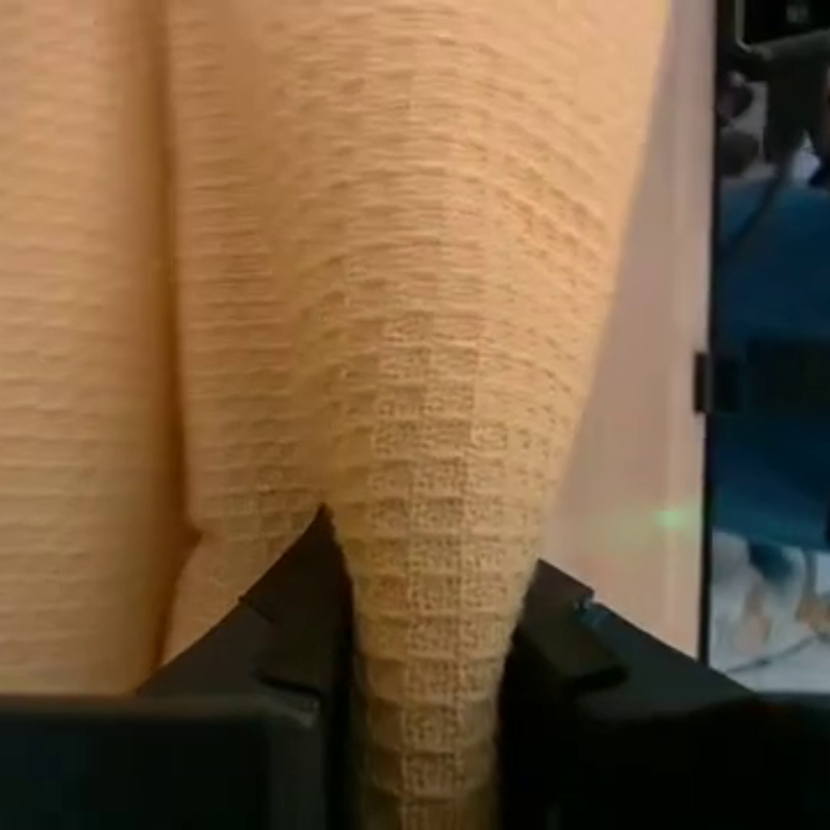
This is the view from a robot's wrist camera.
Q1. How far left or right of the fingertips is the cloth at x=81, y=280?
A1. left: 4.5cm

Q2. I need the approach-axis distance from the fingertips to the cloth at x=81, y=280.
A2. about 0.9cm

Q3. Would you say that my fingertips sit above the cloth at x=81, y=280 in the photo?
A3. no

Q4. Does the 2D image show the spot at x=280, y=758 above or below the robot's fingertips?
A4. below

